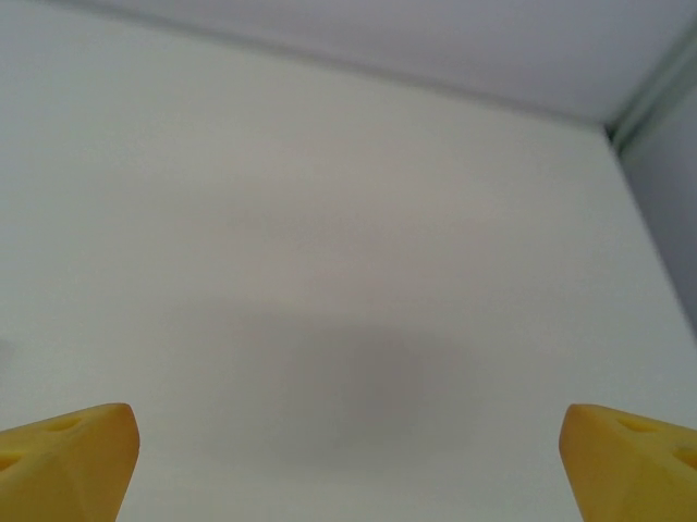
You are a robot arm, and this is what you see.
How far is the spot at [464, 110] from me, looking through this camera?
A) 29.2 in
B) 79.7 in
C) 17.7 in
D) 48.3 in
C) 17.7 in
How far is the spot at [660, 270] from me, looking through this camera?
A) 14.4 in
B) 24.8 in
A) 14.4 in
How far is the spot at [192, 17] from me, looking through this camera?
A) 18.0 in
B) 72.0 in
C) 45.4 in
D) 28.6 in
A) 18.0 in
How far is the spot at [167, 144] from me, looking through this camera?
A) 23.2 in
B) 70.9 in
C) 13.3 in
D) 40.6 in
C) 13.3 in
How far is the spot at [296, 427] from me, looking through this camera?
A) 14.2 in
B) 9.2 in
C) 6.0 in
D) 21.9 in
B) 9.2 in
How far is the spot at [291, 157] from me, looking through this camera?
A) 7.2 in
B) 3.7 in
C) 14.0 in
C) 14.0 in
